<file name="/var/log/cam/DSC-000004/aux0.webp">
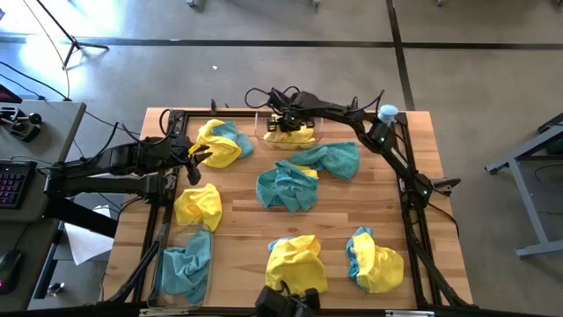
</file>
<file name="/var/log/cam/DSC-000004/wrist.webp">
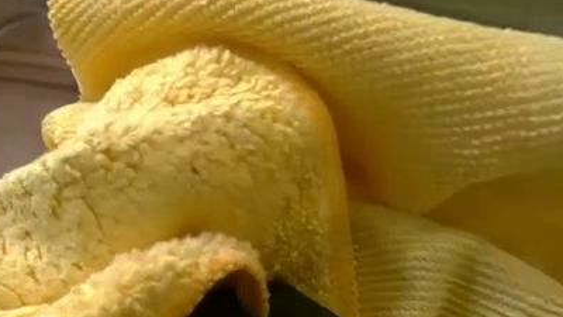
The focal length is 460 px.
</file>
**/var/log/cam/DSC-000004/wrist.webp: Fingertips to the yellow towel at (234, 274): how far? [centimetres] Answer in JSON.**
{"result_cm": 2.5}

